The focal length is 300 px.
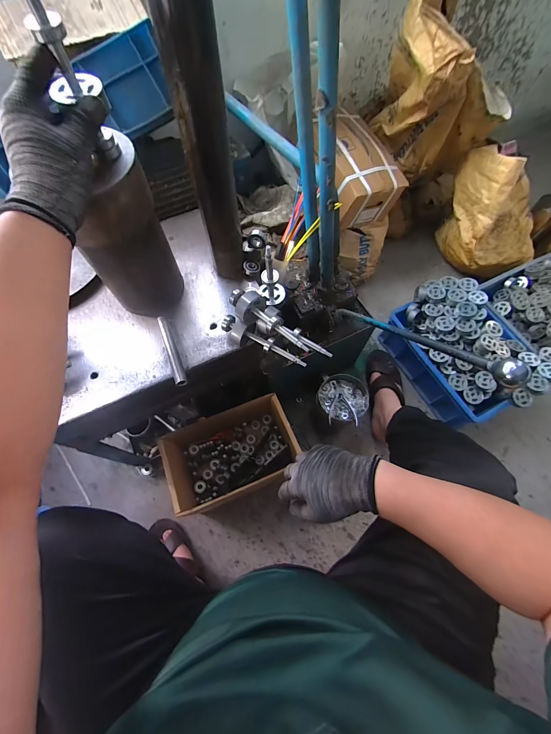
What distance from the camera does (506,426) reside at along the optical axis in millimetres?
977

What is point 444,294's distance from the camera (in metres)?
0.901

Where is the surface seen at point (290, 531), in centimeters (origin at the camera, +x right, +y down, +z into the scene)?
(4.0, 45.7, 82.5)

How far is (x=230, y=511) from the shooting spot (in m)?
0.848

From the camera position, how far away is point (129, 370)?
1.751 feet

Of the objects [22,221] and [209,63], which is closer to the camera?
[22,221]

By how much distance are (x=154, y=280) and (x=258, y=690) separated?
524 mm

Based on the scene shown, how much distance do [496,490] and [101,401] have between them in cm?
61.2

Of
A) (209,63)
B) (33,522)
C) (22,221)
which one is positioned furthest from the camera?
(209,63)

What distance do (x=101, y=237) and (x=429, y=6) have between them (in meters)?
0.900

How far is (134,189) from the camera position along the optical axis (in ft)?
1.259

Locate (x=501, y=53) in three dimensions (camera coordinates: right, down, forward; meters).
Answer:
(0.947, -1.311, 1.244)

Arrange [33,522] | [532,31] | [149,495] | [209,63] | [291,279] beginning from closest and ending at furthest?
[33,522] → [209,63] → [291,279] → [149,495] → [532,31]

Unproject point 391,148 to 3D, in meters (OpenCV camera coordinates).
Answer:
(0.393, -0.744, 1.011)

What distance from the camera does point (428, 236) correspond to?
1.251 m

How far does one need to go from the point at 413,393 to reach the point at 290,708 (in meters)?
0.909

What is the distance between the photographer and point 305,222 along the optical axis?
1.960 feet

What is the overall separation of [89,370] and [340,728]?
0.560m

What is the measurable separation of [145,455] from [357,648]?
75.0 centimetres

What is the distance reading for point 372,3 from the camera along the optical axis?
2.864ft

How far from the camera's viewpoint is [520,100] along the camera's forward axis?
5.123 ft

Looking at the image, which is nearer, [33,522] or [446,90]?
[33,522]

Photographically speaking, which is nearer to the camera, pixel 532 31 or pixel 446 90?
pixel 446 90
